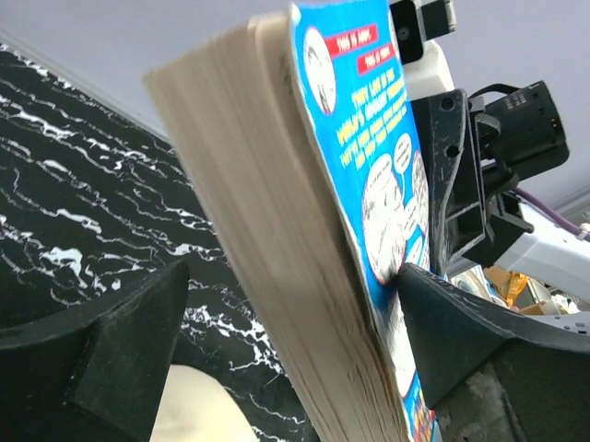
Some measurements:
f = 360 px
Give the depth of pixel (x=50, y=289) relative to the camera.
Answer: 37.2 centimeters.
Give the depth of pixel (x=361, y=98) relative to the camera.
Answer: 12.7 centimeters.
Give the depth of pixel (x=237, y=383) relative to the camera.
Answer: 44.2 centimeters.
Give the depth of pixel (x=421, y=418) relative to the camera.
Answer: 15.6 centimeters.
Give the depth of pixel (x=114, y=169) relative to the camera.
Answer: 49.9 centimeters.
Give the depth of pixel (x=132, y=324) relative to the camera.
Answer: 9.9 centimeters.
